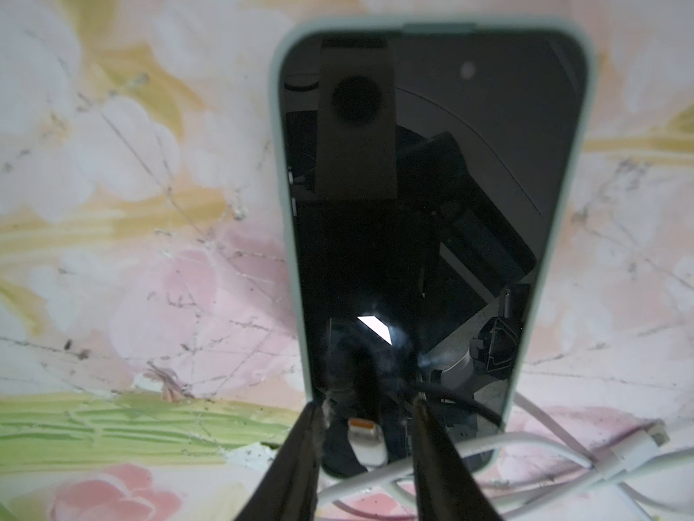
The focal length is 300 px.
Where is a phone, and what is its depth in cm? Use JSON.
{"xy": [430, 118], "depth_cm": 6.8}
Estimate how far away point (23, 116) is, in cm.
7.5
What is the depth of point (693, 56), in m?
0.076
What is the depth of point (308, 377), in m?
0.099
